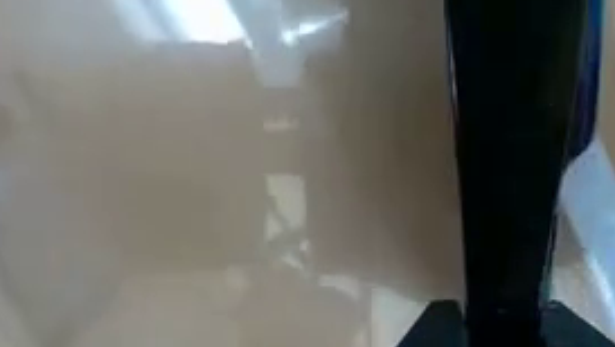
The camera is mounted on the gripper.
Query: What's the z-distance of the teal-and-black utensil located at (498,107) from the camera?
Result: 8.4 centimeters or so.
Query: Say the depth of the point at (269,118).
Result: 11.1 centimeters.
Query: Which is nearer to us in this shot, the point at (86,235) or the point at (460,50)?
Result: The point at (460,50) is nearer the lens.
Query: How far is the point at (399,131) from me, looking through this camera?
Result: Depth: 10.8 centimeters.
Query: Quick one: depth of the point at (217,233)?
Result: That's 11.7 centimeters.
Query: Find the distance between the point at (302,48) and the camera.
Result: Approximately 10.8 centimeters.
